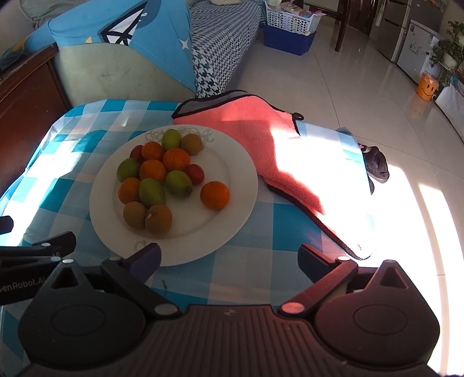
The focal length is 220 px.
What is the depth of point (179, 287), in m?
0.190
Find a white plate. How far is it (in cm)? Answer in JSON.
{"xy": [199, 230], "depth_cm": 21.4}
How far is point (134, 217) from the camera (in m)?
0.205
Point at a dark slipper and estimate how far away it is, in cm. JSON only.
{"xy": [374, 159], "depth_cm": 65.0}
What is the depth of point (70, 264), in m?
0.069
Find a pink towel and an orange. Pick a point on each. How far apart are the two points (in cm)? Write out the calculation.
Pink towel: pixel (264, 130), depth ≈ 27.7 cm
Orange: pixel (215, 195), depth ≈ 21.7 cm
Offset in the image plane ≈ 10.7 cm
Depth offset = 27.7 - 21.7 = 6.0 cm
Distance = sqrt(offset in the image plane^2 + depth offset^2) = sqrt(10.7^2 + 6.0^2) = 12.3 cm
